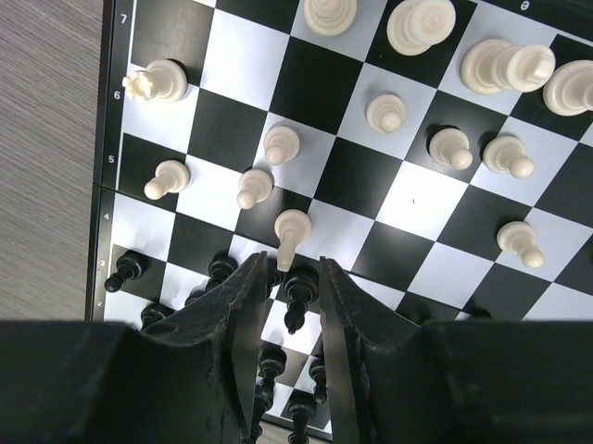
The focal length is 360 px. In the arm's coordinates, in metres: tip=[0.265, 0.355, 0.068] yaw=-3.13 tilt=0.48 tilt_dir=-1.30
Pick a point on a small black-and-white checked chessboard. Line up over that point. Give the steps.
Small black-and-white checked chessboard: pixel (406, 222)
Spot straight below the gripper: (292, 259)
Offset right in the picture ≈ 0.049 m
Offset up in the picture ≈ 0.008 m
Picture right, in the arm's axes = (cos(yaw), sin(yaw)) = (cos(-3.13), sin(-3.13)) = (-1.000, -0.012)
Picture up, in the arm's axes = (-sin(yaw), cos(yaw)) = (0.012, -1.000)
Move = offset right × picture right + offset up × picture up = 0.049 × (-1.000, -0.012) + 0.008 × (0.012, -1.000) = (-0.049, -0.009) m
New position = tip + move = (0.265, 0.355) + (-0.049, -0.009) = (0.216, 0.346) m
Distance to move = √((-0.049)² + (-0.009)²) = 0.050 m
Lined up before the move (within 0.02 m)? 0.050 ≥ 0.02, so no
